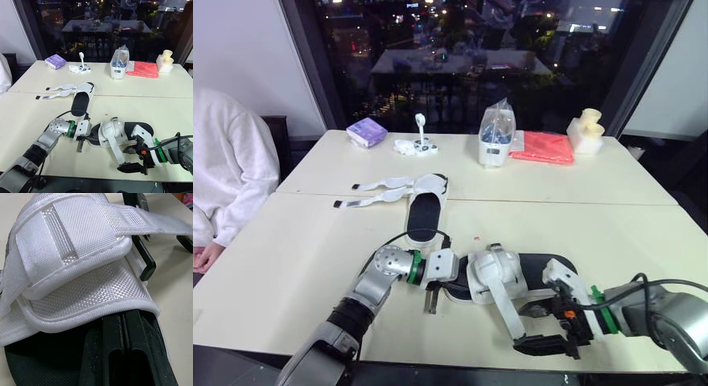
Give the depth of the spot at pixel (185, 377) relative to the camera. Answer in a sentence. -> The depth of the spot at pixel (185, 377) is 8.1 centimeters.
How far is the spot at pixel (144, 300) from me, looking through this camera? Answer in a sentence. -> Along the camera's viewing axis, the spot at pixel (144, 300) is 7.6 centimeters out.
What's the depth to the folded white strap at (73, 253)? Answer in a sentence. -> Seen from the camera, the folded white strap at (73, 253) lies at a depth of 7.3 centimeters.
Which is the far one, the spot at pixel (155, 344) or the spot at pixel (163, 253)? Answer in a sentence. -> When the spot at pixel (155, 344) and the spot at pixel (163, 253) are compared by camera distance, the farther is the spot at pixel (163, 253).
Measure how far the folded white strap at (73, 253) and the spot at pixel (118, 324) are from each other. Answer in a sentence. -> The straight-line distance between the folded white strap at (73, 253) and the spot at pixel (118, 324) is 3.8 centimeters.
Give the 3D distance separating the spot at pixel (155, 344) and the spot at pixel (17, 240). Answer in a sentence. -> The segment joining the spot at pixel (155, 344) and the spot at pixel (17, 240) has a length of 8.7 centimeters.
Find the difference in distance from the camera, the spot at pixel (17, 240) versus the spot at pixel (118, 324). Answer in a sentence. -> The front-to-back separation from the spot at pixel (118, 324) back to the spot at pixel (17, 240) is 2.3 centimeters.
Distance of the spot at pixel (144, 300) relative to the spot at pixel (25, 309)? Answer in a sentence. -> A straight line from the spot at pixel (25, 309) to the spot at pixel (144, 300) would be 6.2 centimeters long.
